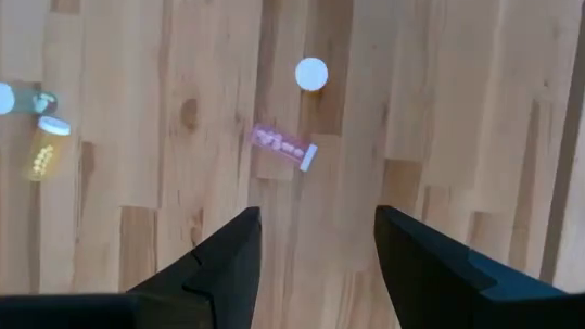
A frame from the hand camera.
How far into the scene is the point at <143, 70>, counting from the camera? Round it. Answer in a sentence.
The point at <143, 70> sits about 35 cm away.

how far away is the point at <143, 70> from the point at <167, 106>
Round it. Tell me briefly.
4 cm

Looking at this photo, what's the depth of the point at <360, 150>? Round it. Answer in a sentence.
The point at <360, 150> sits about 34 cm away.

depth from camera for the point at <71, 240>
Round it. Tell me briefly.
Somewhere near 37 cm.

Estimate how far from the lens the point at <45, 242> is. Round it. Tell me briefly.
Approximately 37 cm.

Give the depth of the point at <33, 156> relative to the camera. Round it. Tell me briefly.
Close to 36 cm.

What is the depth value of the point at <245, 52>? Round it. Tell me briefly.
Close to 34 cm.

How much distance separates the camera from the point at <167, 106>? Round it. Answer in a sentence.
The depth is 35 cm.

